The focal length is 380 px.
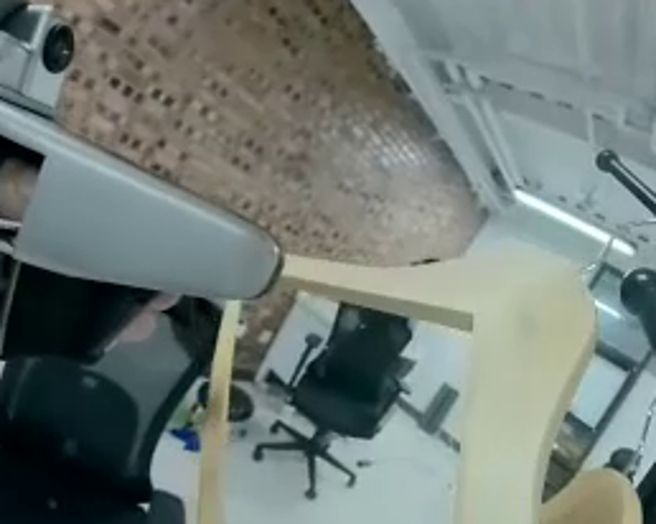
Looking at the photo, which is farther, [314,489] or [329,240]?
[329,240]

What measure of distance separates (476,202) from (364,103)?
113.97 inches

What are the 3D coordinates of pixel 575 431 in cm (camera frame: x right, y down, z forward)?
(348.4, 246.7, 452.2)

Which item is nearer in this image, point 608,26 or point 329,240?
point 608,26

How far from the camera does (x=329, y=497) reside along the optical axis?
2.999 meters

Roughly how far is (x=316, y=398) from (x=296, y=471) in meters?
0.759

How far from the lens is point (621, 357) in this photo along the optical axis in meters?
4.451

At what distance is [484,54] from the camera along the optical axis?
10.577ft

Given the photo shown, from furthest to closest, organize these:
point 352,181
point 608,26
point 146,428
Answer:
point 352,181 → point 608,26 → point 146,428

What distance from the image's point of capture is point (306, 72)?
3178 millimetres

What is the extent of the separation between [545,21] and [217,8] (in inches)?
93.73

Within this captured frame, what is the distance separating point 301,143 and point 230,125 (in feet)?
2.257

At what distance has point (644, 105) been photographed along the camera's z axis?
2158 millimetres

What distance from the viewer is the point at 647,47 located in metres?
2.016

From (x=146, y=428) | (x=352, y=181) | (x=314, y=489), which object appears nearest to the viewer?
(x=146, y=428)

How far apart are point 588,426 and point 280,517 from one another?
4.556 meters

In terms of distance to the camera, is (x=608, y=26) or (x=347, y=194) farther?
(x=347, y=194)

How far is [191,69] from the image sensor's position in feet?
8.666

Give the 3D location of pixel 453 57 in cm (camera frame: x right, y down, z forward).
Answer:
(102.3, -192.8, 337.2)

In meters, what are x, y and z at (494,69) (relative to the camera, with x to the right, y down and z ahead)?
(1.304, -1.720, 3.075)

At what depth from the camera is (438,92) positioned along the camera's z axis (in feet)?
13.411

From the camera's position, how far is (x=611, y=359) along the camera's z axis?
453.9cm

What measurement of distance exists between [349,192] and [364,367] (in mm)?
1772
